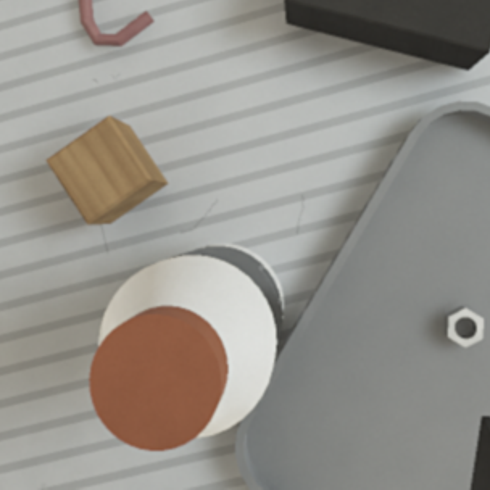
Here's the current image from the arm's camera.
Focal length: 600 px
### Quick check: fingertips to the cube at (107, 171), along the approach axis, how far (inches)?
4.8

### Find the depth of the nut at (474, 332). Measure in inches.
9.1

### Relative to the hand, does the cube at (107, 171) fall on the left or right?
left

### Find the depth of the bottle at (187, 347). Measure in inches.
5.3

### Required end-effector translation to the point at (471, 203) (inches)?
right 3.7, up 0.0, forward 5.2

